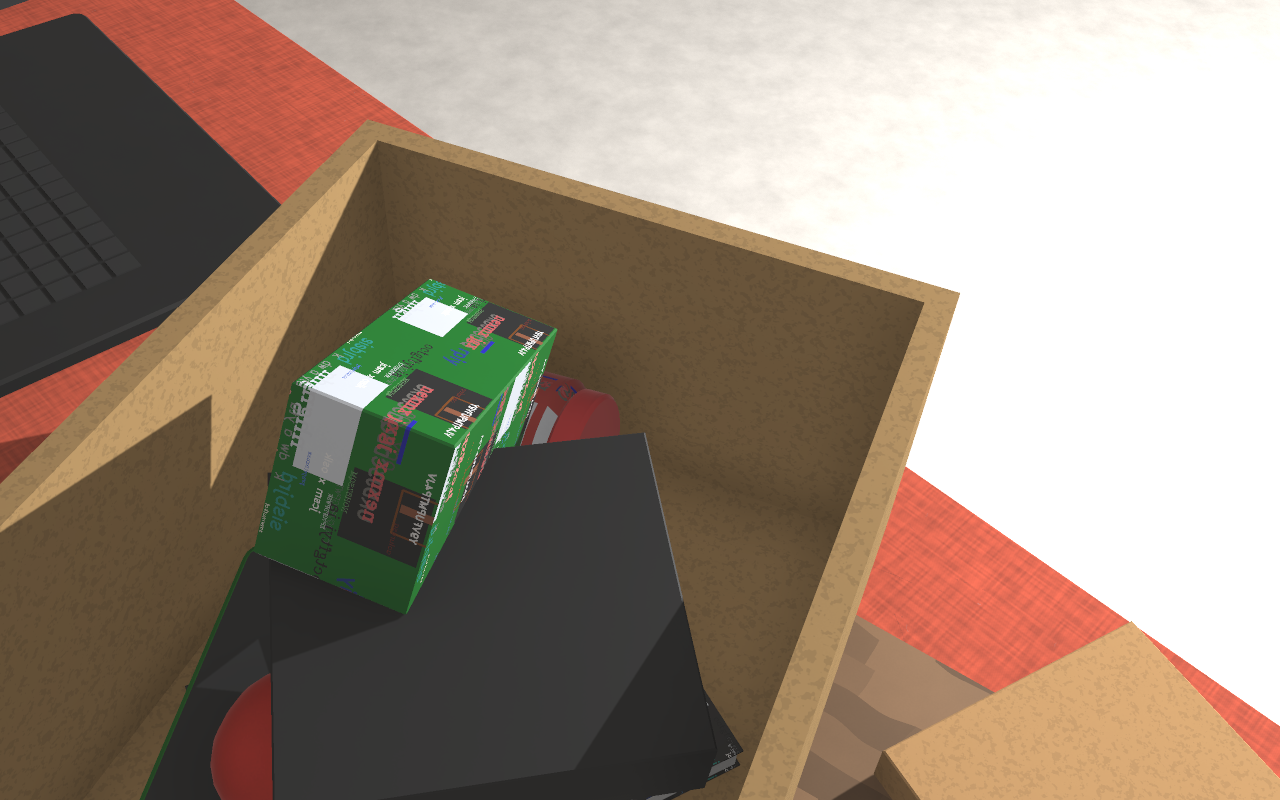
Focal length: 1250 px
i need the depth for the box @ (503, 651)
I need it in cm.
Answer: About 45.2 cm from the camera.
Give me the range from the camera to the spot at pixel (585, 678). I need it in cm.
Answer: Looks like 44.8 cm.
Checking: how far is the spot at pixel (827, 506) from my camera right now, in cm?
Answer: About 66.5 cm.
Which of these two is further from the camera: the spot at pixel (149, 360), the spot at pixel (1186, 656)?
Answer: That's the spot at pixel (1186, 656).
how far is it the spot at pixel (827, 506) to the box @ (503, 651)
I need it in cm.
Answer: Around 26.2 cm, point to point.
